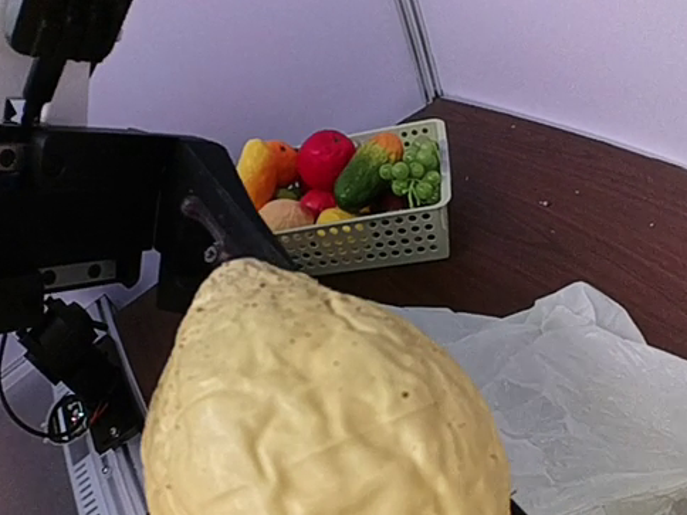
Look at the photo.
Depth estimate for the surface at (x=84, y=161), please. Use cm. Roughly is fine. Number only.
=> 14
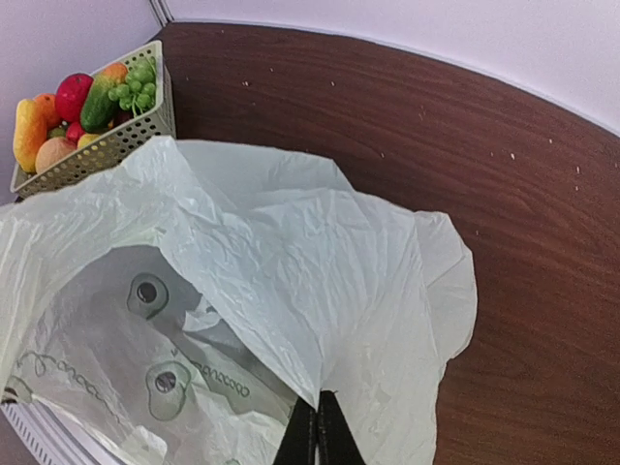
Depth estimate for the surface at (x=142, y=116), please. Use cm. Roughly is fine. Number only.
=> 37
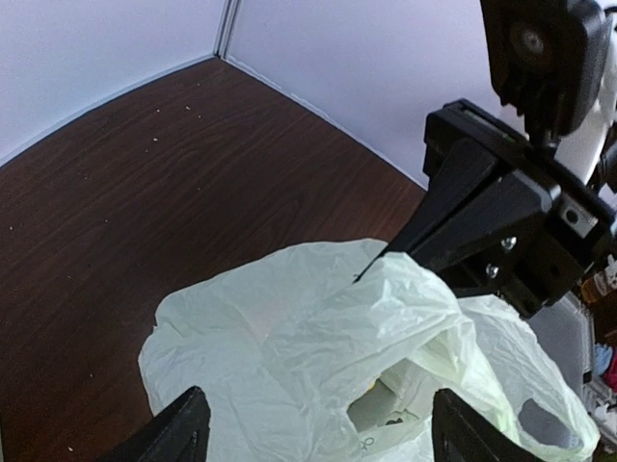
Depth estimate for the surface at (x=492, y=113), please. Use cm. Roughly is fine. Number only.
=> 55
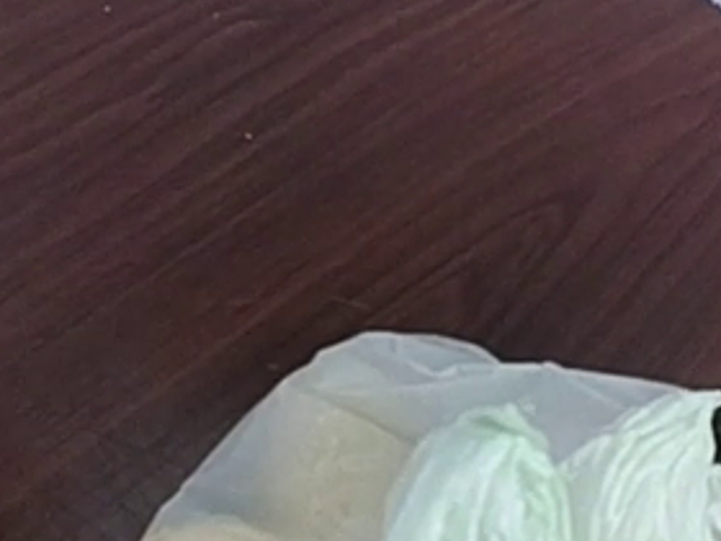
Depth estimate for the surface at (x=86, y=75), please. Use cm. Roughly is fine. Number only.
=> 43
